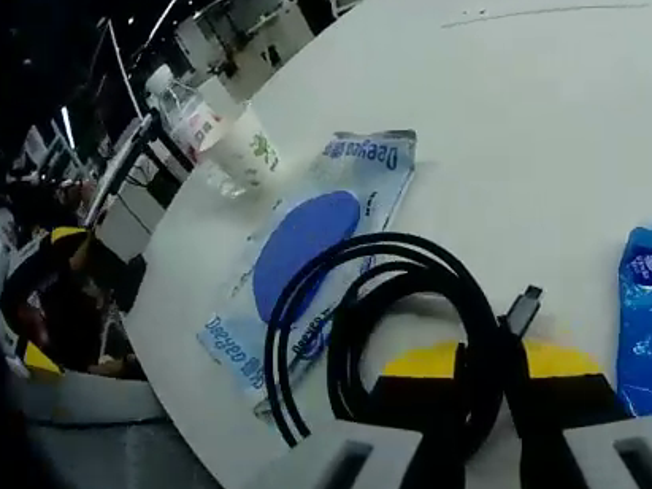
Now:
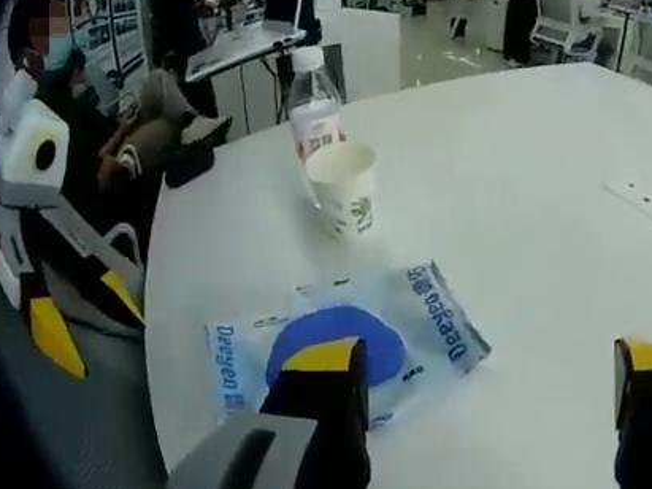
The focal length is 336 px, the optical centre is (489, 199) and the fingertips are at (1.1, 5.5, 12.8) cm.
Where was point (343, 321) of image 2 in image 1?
[296, 226]
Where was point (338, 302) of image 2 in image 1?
[282, 216]
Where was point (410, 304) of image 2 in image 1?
[337, 166]
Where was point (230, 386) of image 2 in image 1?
[240, 358]
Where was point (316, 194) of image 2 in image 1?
[222, 169]
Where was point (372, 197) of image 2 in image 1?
[264, 135]
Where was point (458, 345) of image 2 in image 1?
[390, 152]
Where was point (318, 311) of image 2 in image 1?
[271, 236]
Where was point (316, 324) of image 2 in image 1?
[276, 247]
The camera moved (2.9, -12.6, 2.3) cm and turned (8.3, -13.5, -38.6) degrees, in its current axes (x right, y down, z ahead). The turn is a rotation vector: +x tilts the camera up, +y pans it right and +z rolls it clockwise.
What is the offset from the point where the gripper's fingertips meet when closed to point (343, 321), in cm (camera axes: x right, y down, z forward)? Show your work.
Match in image 1: (296, 226)
Lens distortion: too large to triangulate
Estimated depth ≈ 23.3 cm
Right of the camera ≈ -11.5 cm
Down from the camera ≈ 9.5 cm
From the fingertips = (right, down, depth) − fingertips = (-11.5, 9.5, 23.3) − (1.1, 5.5, 12.8) = (-12.6, 4.0, 10.5) cm
Would closing now pinch that exact spot? no
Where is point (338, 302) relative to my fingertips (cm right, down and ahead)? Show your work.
Match in image 1: (282, 216)
Lens distortion: too large to triangulate
Estimated depth ≈ 24.8 cm
Right of the camera ≈ -12.5 cm
Down from the camera ≈ 8.5 cm
From the fingertips = (right, down, depth) − fingertips = (-12.5, 8.5, 24.8) − (1.1, 5.5, 12.8) = (-13.6, 3.0, 12.0) cm
Would closing now pinch that exact spot? no
